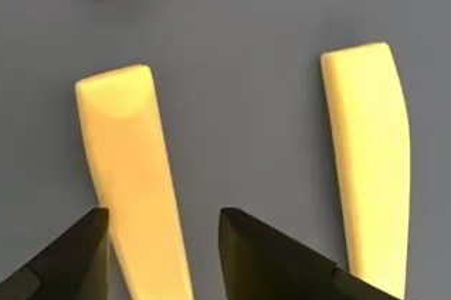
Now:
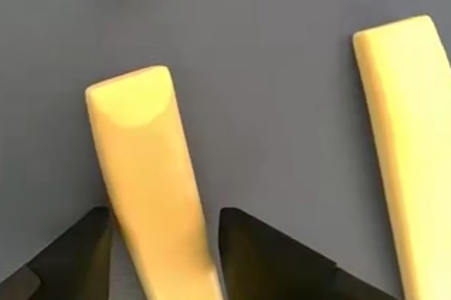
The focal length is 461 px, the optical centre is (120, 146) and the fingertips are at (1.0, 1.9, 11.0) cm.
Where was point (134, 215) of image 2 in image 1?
[116, 199]
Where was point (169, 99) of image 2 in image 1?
[150, 96]
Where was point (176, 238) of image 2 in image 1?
[153, 227]
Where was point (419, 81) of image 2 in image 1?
[373, 99]
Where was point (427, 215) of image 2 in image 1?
[374, 215]
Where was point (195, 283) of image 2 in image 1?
[169, 273]
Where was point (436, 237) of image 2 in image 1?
[380, 233]
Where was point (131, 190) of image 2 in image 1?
[115, 177]
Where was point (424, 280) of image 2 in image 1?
[370, 270]
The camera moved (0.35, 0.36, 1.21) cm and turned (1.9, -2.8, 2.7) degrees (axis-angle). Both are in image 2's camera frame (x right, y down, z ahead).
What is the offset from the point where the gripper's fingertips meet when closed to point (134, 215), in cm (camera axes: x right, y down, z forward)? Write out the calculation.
In image 1: (116, 199)
Lens distortion: small
With the camera's turn undone = (116, 199) rotated by (-1.9, 2.8, -2.7) degrees = (141, 214)
Parallax in x = 141 − 134 = 7 px, too small to triangulate
Depth ≈ 9.5 cm
Right of the camera = (x − centre x) × depth / focal length = (134 − 120) × 9.5 / 461 = 0.3 cm
Down from the camera = (y − centre y) × depth / focal length = (215 − 146) × 9.5 / 461 = 1.4 cm
Offset = (right, down, depth) − fingertips = (0.3, 1.4, 9.5) − (1.0, 1.9, 11.0) = (-0.7, -0.5, -1.5) cm
Would closing now pinch that exact spot? yes
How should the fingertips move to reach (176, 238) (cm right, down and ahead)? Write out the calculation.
In image 1: (153, 227)
Lens distortion: small
With the camera's turn undone = (153, 227) rotated by (-1.9, 2.8, -2.7) degrees = (180, 241)
Parallax in x = 180 − 176 = 4 px, too small to triangulate
Depth ≈ 9.8 cm
Right of the camera = (x − centre x) × depth / focal length = (176 − 120) × 9.8 / 461 = 1.2 cm
Down from the camera = (y − centre y) × depth / focal length = (238 − 146) × 9.8 / 461 = 2.0 cm
Offset = (right, down, depth) − fingertips = (1.2, 2.0, 9.8) − (1.0, 1.9, 11.0) = (0.2, 0.1, -1.2) cm
Would closing now pinch that exact spot? yes
